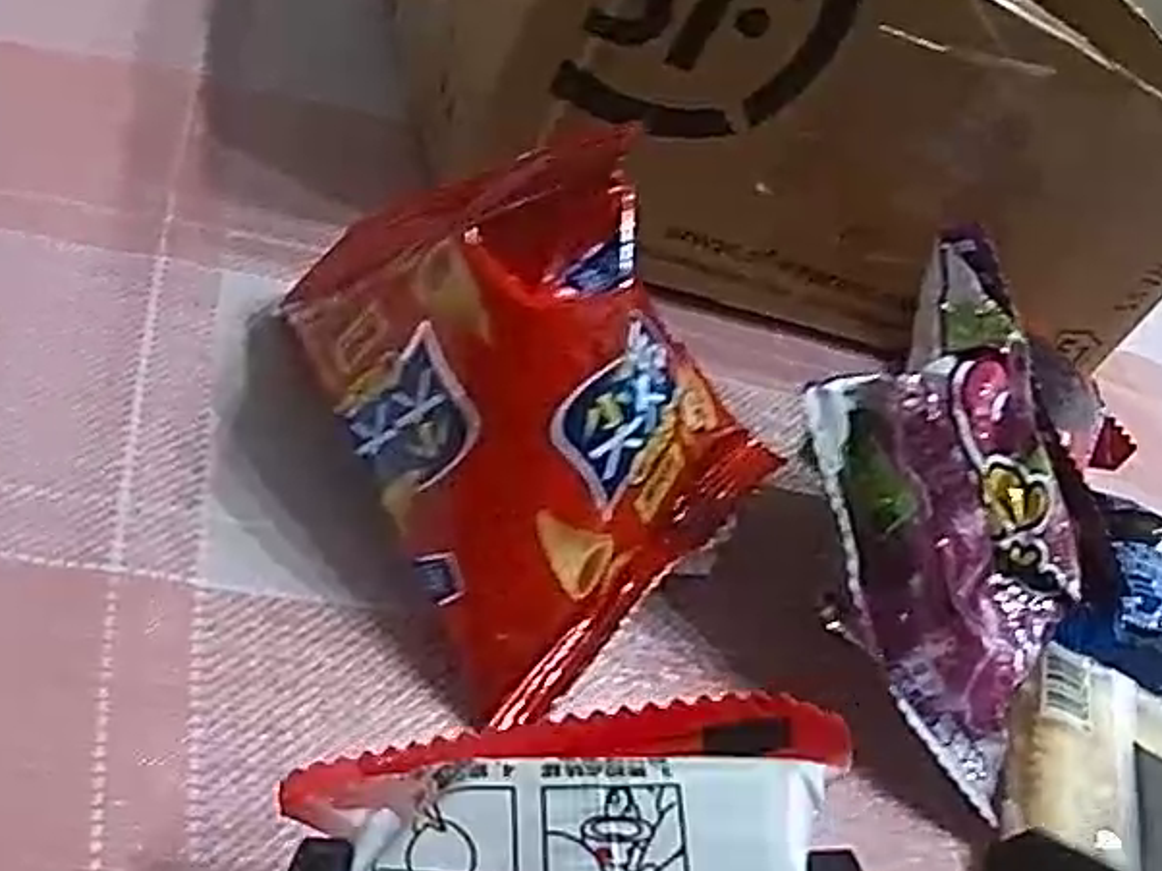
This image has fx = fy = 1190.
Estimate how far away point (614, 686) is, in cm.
22.2
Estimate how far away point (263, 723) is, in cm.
18.8
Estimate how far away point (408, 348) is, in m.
0.196
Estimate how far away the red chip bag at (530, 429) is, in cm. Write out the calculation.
True size ≈ 5.6 cm
Opposite edges: (383, 501), (685, 355)
Apparent size = √((685 - 383)² + (501 - 355)²) = 335 px
Distance = focal length × true size / apparent size = 1190 × 5.6 / 335 = 19.9 cm
